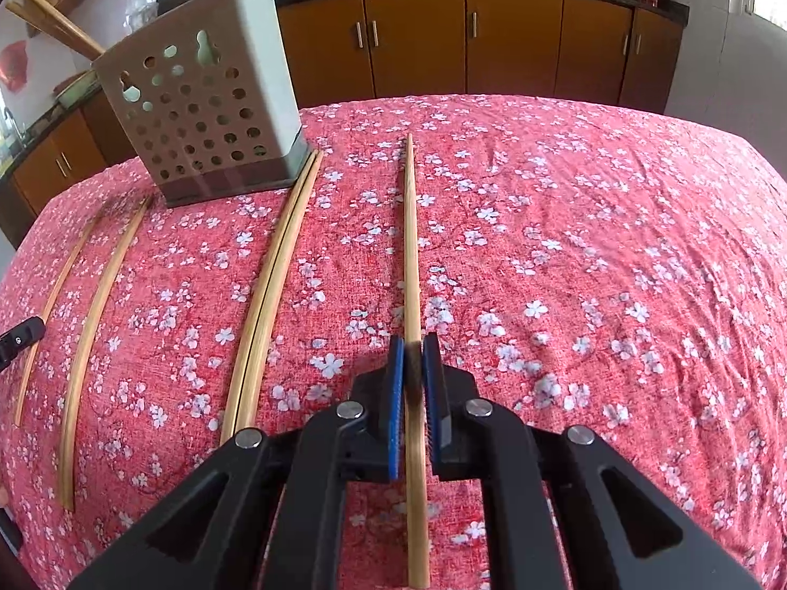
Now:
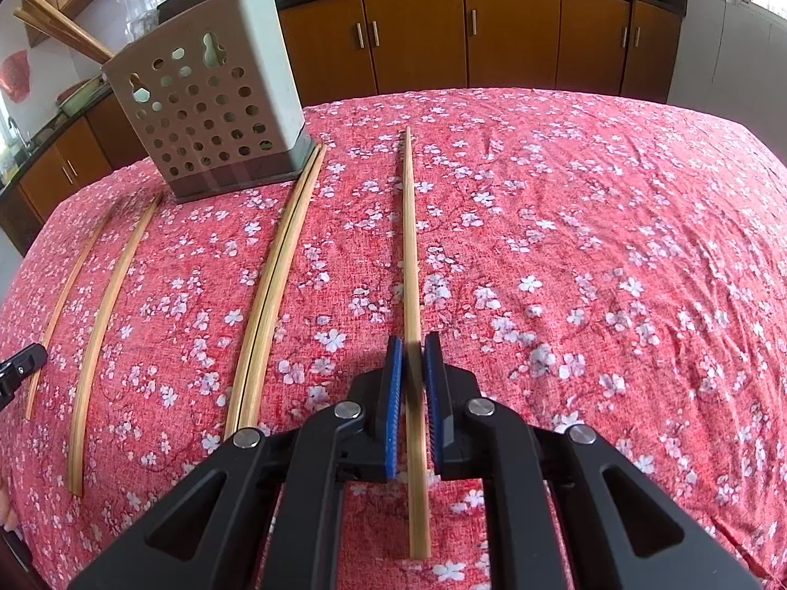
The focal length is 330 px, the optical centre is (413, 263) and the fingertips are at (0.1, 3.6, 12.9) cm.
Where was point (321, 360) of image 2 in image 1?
[317, 387]
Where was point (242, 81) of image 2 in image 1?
[236, 82]
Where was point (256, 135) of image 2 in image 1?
[250, 139]
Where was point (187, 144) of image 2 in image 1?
[178, 146]
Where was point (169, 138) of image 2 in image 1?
[159, 139]
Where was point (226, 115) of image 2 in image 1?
[219, 118]
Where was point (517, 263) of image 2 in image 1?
[522, 286]
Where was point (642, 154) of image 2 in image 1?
[648, 169]
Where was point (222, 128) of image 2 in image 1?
[215, 130]
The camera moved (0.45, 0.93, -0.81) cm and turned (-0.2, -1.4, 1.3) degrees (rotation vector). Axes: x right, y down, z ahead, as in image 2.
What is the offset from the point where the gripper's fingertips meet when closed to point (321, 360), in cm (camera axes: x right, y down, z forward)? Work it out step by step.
Same point in image 1: (317, 387)
Lens distortion: too large to triangulate
Depth by eye ≈ 13.3 cm
Right of the camera ≈ -3.9 cm
Down from the camera ≈ 4.2 cm
From the fingertips = (right, down, depth) − fingertips = (-3.9, 4.2, 13.3) − (0.1, 3.6, 12.9) = (-4.0, 0.6, 0.4) cm
Between the fingers? maybe
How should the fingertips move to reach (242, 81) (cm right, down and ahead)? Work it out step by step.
Same point in image 1: (236, 82)
Lens distortion: too large to triangulate
Depth by eye ≈ 16.3 cm
Right of the camera ≈ -10.8 cm
Down from the camera ≈ -11.4 cm
From the fingertips = (right, down, depth) − fingertips = (-10.8, -11.4, 16.3) − (0.1, 3.6, 12.9) = (-10.9, -15.0, 3.4) cm
Between the fingers? no
